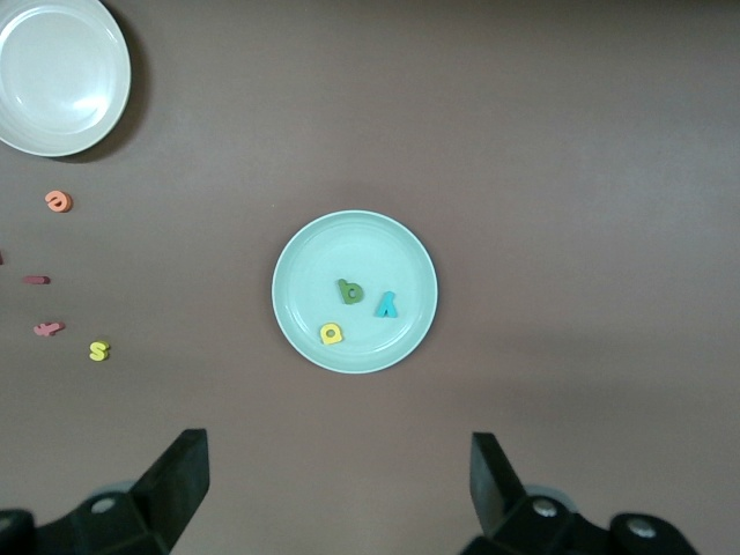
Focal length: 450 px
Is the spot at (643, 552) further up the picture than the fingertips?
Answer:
no
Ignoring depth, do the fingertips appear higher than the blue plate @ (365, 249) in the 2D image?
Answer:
no
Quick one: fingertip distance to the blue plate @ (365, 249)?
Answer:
40 cm
